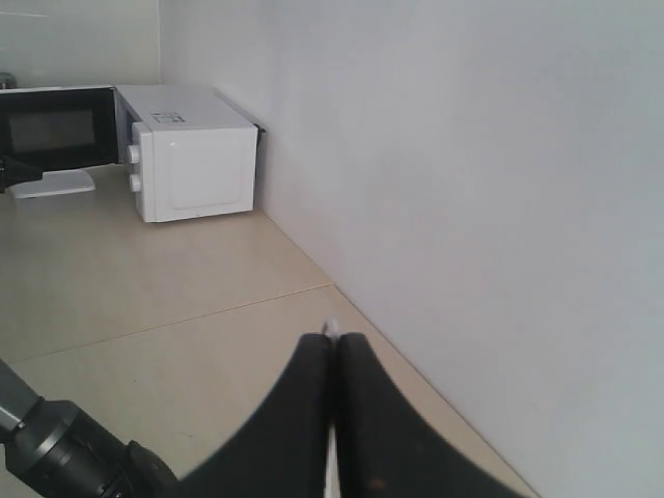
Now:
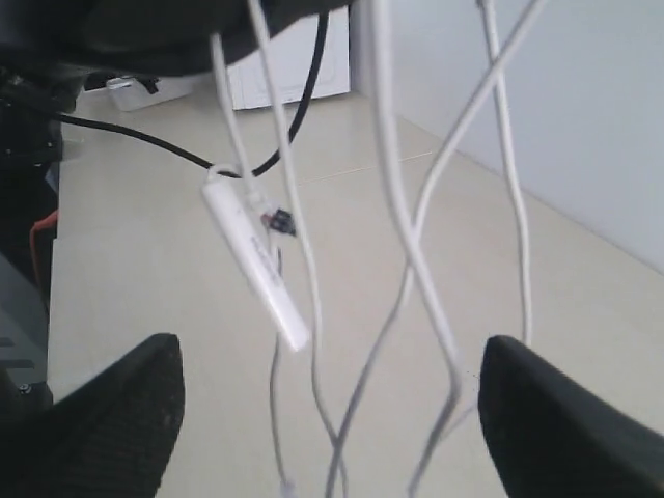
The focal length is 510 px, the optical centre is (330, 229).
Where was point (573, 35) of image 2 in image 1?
[418, 239]
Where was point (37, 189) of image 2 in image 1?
out of view
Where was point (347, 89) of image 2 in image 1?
[250, 207]
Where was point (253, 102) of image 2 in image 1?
[164, 214]
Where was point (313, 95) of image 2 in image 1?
[220, 211]
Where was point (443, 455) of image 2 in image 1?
out of view
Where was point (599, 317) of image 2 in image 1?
hidden
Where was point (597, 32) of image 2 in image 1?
[433, 244]
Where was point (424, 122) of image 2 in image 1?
[313, 254]
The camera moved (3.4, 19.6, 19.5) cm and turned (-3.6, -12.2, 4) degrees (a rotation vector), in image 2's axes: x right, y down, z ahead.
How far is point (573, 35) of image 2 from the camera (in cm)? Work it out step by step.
In image 1: (418, 239)
Lens distortion: small
Without the rotation = (418, 239) rotated by (3.6, 12.2, -4) degrees = (535, 196)
Shift in y = 196 - 35 = 161 px
Pixels from centre = 196 - 229 = -33 px
Depth = (focal length * move down - pixels from centre * move ahead) / shift = (510 * 19.6 - (-33) * 19.5) / 161 = (9996 - (-643.5)) / 161 = 10639.5 / 161 = 66.1 cm
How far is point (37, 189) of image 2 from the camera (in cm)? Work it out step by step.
In image 1: out of view, so can't triangulate
Depth ~ 106.4 cm
